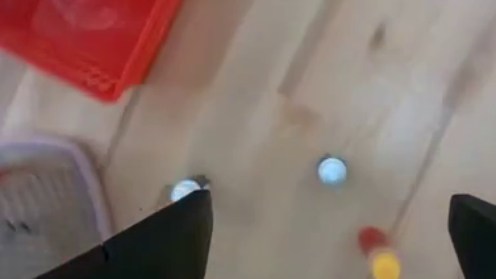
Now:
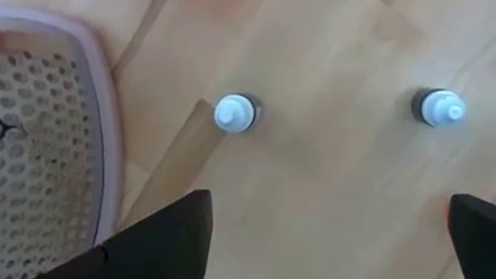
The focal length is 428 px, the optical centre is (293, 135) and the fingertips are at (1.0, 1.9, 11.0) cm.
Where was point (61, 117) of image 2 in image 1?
[63, 211]
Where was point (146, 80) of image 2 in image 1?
[124, 174]
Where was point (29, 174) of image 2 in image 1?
[42, 257]
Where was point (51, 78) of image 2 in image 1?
[53, 185]
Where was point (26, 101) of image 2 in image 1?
[37, 205]
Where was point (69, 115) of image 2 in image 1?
[69, 208]
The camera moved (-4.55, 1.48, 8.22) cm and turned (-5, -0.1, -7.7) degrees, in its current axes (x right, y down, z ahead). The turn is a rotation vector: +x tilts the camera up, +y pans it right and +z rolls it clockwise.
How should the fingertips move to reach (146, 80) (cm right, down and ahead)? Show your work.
Same point in image 1: (124, 174)
Lens distortion: small
With the camera's turn undone = (124, 174) rotated by (5, 0.1, 7.7) degrees = (124, 114)
Parallax in y = 114 - 80 = 34 px
Pixels from centre = 114 - 135 = -21 px
Depth = (focal length * move down - pixels from centre * move ahead) / parallax = (428 * 1.48 - (-21) * 8.22) / 34 = (633.44 - (-172.62)) / 34 = 806.06 / 34 = 23.7 cm
Right of the camera = (x - centre x) * depth / focal length = (146 - 293) * 23.7 / 428 = -8.1 cm
Down from the camera = (y - centre y) * depth / focal length = (80 - 135) * 23.7 / 428 = -3.0 cm
Offset = (right, down, depth) - fingertips = (-8.1, -3.0, 23.7) - (1.0, 1.9, 11.0) = (-9.1, -4.9, 12.7) cm
Would closing now pinch that exact spot? no
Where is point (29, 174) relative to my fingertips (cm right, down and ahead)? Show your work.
Same point in image 1: (42, 257)
Lens distortion: small, but the parallax is too slight for a reliable depth
Estimated depth ≈ 19.0 cm
Right of the camera = (x - centre x) * depth / focal length = (29 - 293) * 19.0 / 428 = -11.7 cm
Down from the camera = (y - centre y) * depth / focal length = (174 - 135) * 19.0 / 428 = 1.7 cm
Offset = (right, down, depth) - fingertips = (-11.7, 1.7, 19.0) - (1.0, 1.9, 11.0) = (-12.7, -0.2, 8.0) cm
Would closing now pinch that exact spot? no
